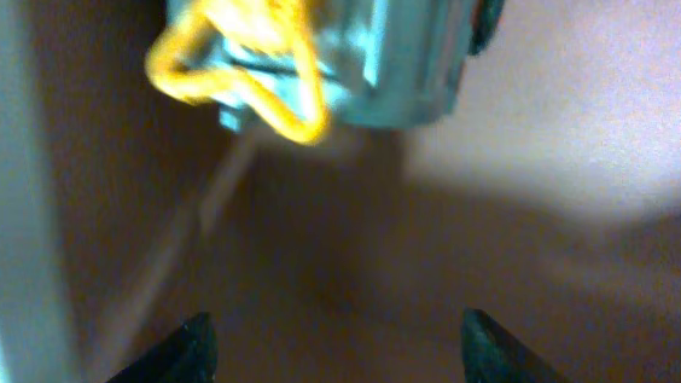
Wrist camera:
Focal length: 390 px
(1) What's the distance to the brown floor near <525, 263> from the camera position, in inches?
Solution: 5.0
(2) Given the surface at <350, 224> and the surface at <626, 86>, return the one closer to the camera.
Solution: surface at <626, 86>
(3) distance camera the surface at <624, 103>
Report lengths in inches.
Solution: 4.2
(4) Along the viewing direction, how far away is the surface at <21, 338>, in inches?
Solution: 3.1
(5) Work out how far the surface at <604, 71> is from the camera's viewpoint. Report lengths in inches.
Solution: 4.1
